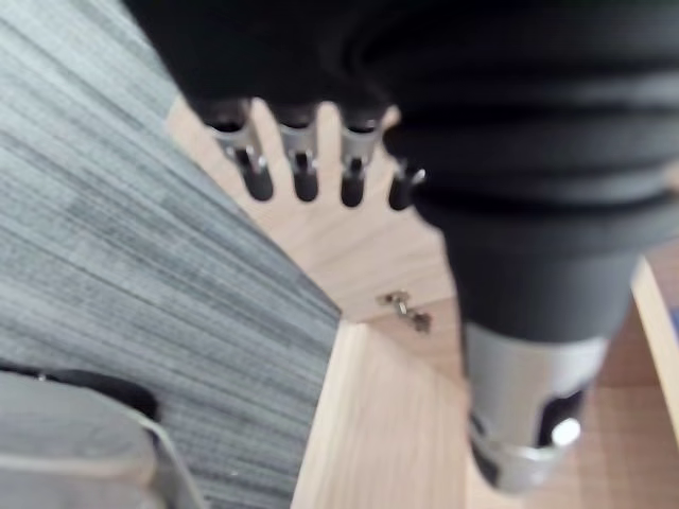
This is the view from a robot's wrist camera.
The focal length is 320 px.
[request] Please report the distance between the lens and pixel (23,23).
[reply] Maybe 397 millimetres.
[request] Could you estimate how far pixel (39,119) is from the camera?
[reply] Approximately 383 millimetres.
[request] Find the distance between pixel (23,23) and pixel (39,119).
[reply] I'd say 142 millimetres.
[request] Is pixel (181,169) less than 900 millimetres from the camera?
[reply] Yep
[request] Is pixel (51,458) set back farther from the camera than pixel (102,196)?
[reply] Nope
